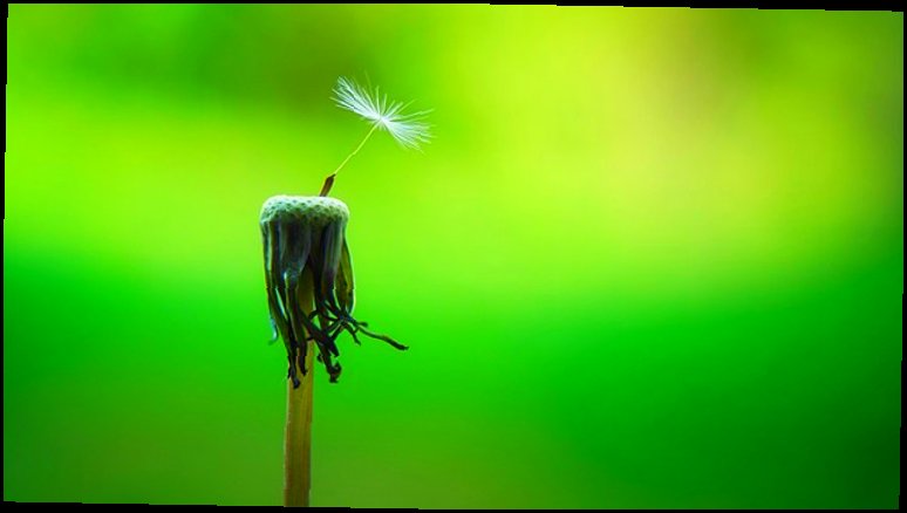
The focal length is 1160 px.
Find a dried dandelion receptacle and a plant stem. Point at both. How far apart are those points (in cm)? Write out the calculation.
Dried dandelion receptacle: pixel (327, 271), depth: about 11.2 cm
Plant stem: pixel (300, 419), depth: about 11.7 cm
Gap across the image: about 1.5 cm
Depth gap = 11.7 - 11.2 = 0.5 cm
Straight-line distance = sqrt(gap across the image^2 + depth gap^2) = sqrt(1.5^2 + 0.5^2) = 1.6 cm
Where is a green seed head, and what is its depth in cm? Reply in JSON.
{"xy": [305, 210], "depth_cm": 11.0}
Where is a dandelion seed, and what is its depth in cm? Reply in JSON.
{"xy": [379, 120], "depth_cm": 13.0}
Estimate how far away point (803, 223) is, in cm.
14.8
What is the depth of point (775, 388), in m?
0.147
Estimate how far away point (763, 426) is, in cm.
14.7
